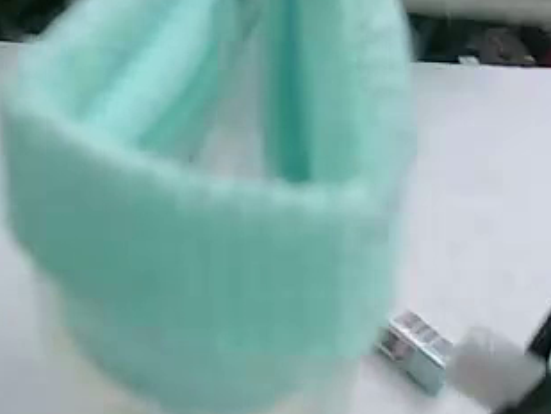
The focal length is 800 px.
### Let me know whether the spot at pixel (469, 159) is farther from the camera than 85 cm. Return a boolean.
False

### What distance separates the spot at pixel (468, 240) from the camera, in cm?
The depth is 40.3 cm.

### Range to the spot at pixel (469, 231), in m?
The spot at pixel (469, 231) sits about 0.408 m away.

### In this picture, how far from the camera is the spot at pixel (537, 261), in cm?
The camera is 40.0 cm from the spot at pixel (537, 261).

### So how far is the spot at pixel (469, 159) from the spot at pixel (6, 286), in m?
Looks like 0.260 m.

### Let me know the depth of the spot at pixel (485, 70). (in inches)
Depth: 20.9 in.

